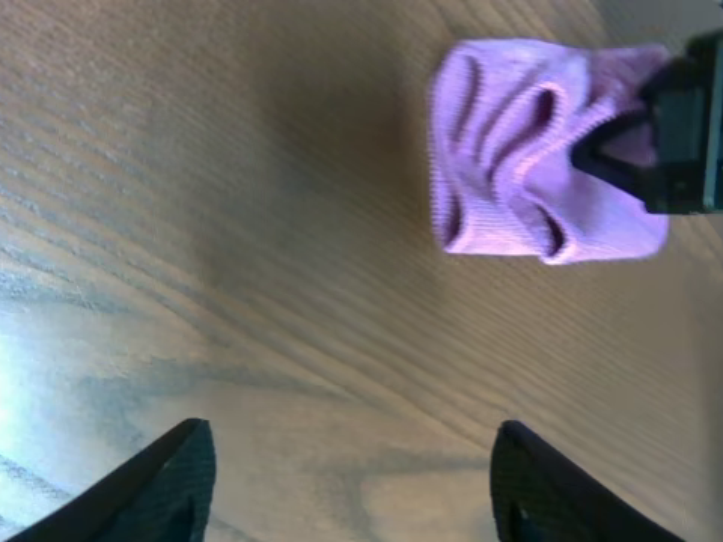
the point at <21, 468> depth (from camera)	173 millimeters
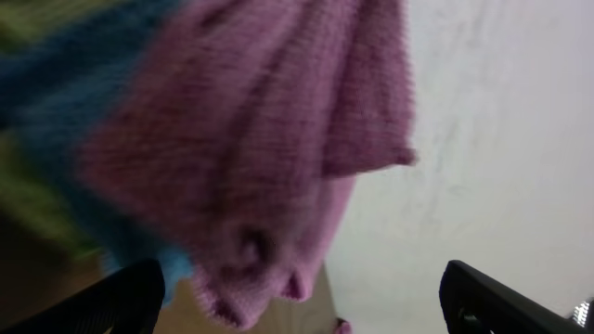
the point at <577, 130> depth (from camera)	248 millimeters
